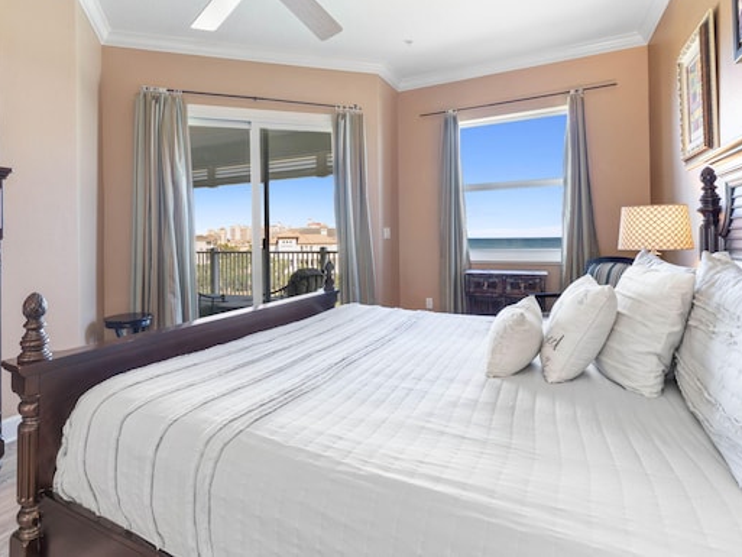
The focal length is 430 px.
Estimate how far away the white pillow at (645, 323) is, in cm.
125.7
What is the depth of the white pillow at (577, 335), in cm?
132.8
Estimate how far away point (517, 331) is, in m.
1.398
